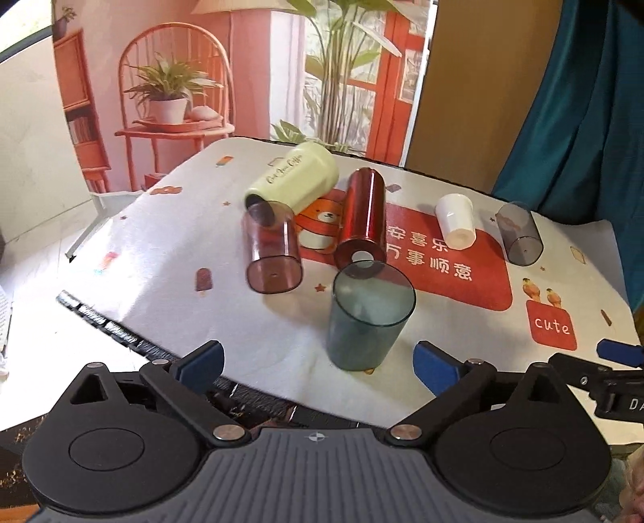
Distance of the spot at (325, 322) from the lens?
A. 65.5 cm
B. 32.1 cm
B
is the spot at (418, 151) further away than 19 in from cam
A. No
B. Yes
B
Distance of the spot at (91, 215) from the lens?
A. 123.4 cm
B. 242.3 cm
A
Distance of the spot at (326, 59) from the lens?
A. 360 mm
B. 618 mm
B
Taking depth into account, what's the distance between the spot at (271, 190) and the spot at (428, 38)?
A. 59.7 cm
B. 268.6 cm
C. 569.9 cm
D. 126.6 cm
A
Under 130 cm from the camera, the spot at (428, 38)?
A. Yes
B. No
A
